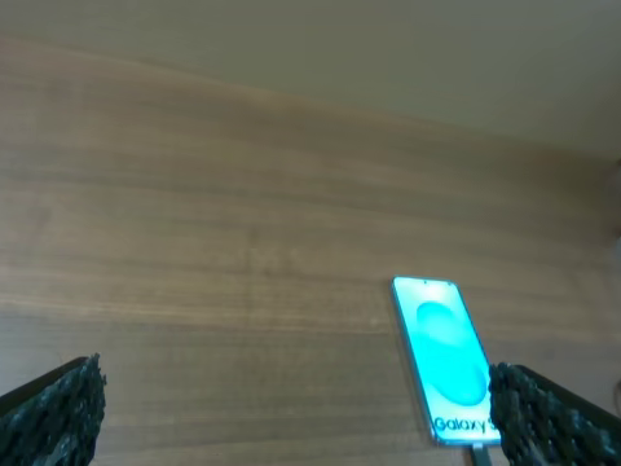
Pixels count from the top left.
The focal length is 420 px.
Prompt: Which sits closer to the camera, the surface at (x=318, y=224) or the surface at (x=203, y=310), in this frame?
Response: The nearer to the camera, of the surface at (x=318, y=224) and the surface at (x=203, y=310), is the surface at (x=203, y=310).

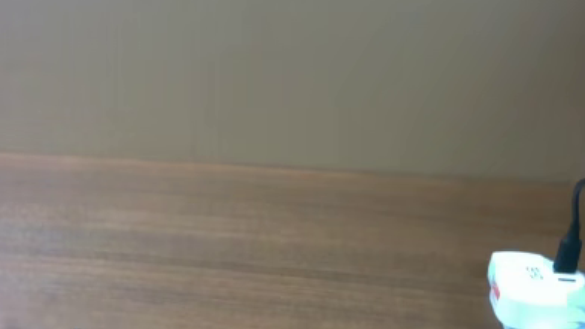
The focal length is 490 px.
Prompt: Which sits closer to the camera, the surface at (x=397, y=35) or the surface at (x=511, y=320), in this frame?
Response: The nearer to the camera, of the surface at (x=397, y=35) and the surface at (x=511, y=320), is the surface at (x=511, y=320).

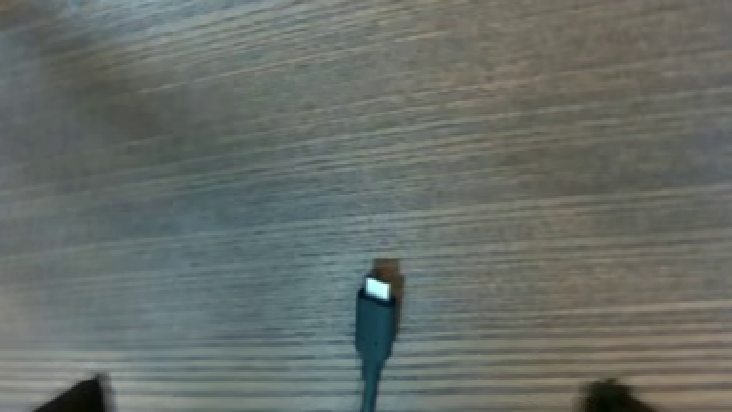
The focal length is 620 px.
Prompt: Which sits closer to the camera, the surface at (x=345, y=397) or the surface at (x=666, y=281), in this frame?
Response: The nearer to the camera, of the surface at (x=345, y=397) and the surface at (x=666, y=281), is the surface at (x=666, y=281).

